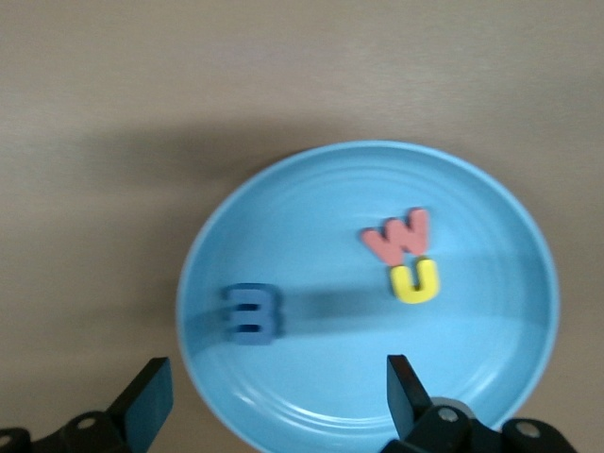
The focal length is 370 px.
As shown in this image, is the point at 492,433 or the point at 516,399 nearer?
the point at 492,433

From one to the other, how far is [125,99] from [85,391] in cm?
18.7

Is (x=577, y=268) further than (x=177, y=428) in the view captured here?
No

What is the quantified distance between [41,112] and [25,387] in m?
0.177

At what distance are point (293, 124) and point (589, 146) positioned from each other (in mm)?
153

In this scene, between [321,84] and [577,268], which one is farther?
[577,268]

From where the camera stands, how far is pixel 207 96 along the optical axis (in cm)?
18.5

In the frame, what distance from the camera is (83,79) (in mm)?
185

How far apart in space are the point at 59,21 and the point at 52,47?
13 mm

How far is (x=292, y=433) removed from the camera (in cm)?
22.4

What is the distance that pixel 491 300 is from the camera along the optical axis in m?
0.202

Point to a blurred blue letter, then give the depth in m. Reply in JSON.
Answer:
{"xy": [252, 314], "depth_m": 0.207}

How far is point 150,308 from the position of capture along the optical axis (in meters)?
0.218

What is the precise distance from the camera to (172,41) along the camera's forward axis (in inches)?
7.05

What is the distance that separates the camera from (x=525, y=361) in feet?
0.645

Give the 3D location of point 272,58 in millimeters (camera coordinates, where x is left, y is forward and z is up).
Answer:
(16, 180, 84)

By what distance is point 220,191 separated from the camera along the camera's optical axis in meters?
0.198

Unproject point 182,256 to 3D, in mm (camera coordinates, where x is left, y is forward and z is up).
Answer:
(70, 209, -16)
